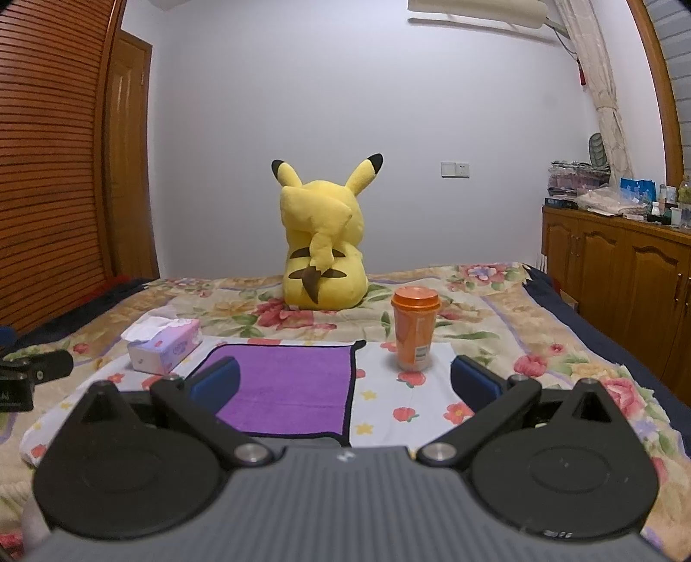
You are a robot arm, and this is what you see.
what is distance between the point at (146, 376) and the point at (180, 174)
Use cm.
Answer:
Straight line: 172.2 centimetres.
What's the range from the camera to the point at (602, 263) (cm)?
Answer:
Maybe 113.6 centimetres.
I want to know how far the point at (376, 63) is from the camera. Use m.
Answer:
About 1.546 metres.
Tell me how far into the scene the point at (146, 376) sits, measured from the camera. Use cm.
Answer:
Around 49.6 centimetres.
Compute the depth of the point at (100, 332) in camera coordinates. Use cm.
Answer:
Approximately 65.3 centimetres.
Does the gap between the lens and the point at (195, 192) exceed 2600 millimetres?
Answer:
no
